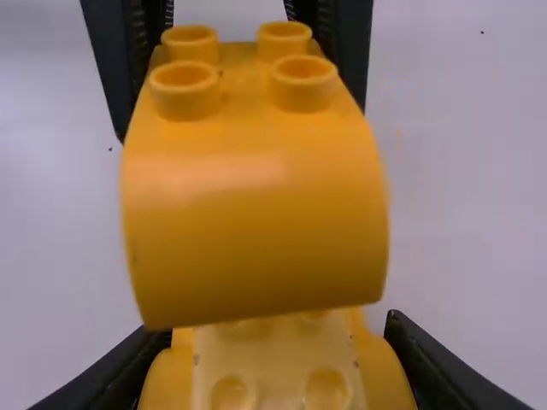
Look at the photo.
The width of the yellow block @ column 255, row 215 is 33mm.
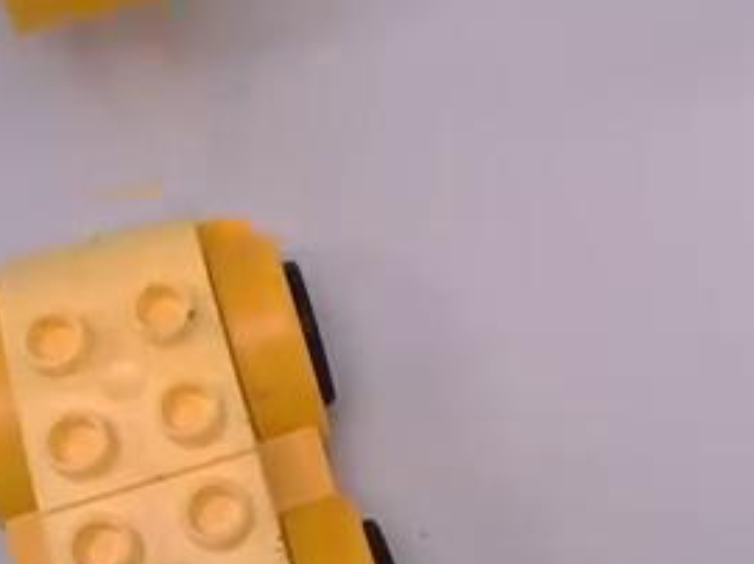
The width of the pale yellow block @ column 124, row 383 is 31mm.
